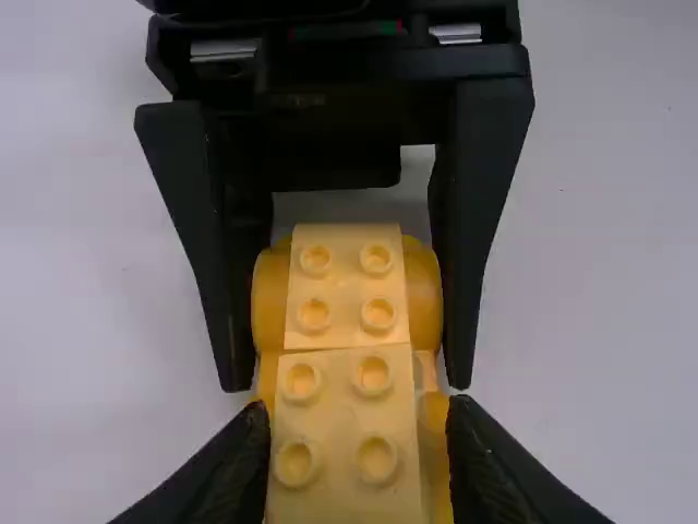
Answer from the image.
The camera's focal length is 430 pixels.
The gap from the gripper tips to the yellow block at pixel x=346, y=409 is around 4mm.
